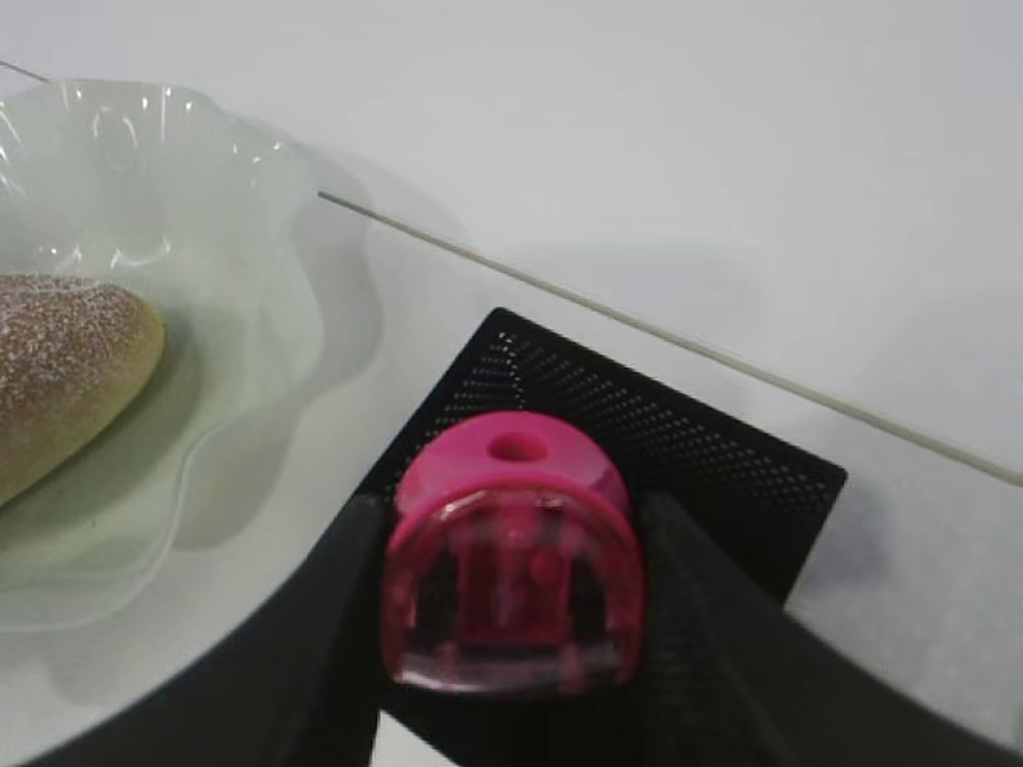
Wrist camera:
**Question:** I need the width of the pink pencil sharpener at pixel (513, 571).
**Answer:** About 0.033 m.

